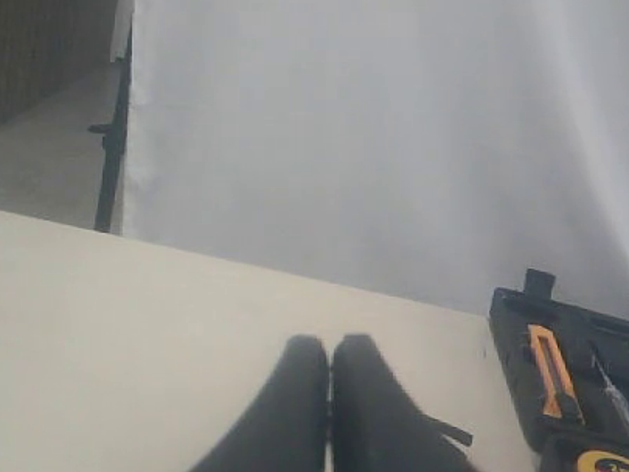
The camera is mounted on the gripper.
[request] What is the depth value of the spot at pixel (149, 159)? Use a full sentence.
[reply] The image puts the spot at pixel (149, 159) at a depth of 28.7 inches.
[request] What is the depth value of the spot at pixel (590, 357)? Use a full sentence.
[reply] The image puts the spot at pixel (590, 357) at a depth of 21.8 inches.
[request] What is the depth value of the spot at pixel (297, 124)? Use a full sentence.
[reply] The image puts the spot at pixel (297, 124) at a depth of 27.3 inches.
[request] What is the depth value of the spot at pixel (472, 406)? Use a full sentence.
[reply] The image puts the spot at pixel (472, 406) at a depth of 20.1 inches.
[request] What is the depth value of the spot at pixel (592, 84)? Use a full sentence.
[reply] The image puts the spot at pixel (592, 84) at a depth of 25.1 inches.
[request] What is the depth value of the spot at pixel (205, 272)? Use a full sentence.
[reply] The image puts the spot at pixel (205, 272) at a depth of 22.3 inches.
[request] Give the depth of the spot at pixel (337, 207) relative to the camera. Use a full sentence.
[reply] The spot at pixel (337, 207) has a depth from the camera of 28.5 inches.
